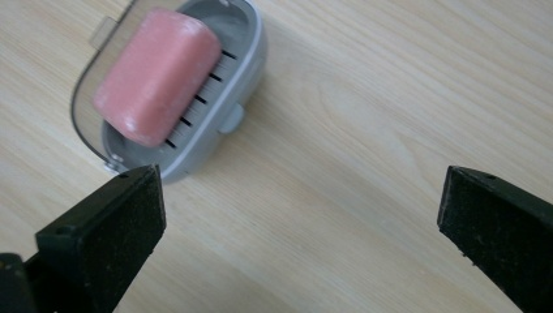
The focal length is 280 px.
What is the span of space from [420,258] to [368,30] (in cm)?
17.5

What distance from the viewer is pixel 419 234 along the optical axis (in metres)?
0.208

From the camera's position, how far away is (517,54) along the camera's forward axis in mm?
211

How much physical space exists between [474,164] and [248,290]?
0.192 meters

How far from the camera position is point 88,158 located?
220 millimetres

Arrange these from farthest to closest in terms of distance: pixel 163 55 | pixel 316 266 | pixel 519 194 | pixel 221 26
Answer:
pixel 316 266
pixel 221 26
pixel 163 55
pixel 519 194

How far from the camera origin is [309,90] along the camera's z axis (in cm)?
21.5

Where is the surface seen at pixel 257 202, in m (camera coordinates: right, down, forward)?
(-0.014, 0.035, 0.212)

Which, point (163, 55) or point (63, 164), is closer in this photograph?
point (163, 55)

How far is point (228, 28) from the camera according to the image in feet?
0.601

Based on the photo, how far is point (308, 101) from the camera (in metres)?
0.214

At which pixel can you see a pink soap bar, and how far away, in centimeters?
(157,74), 16.1 centimeters

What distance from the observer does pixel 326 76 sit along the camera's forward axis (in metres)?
0.215

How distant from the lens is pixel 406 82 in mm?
213

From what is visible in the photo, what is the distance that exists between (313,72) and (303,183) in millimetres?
84

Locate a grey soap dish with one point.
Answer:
(244, 55)

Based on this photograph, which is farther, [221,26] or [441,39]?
[441,39]

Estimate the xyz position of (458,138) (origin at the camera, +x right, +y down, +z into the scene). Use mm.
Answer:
(136, -13, 210)

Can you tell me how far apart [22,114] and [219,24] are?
0.177m
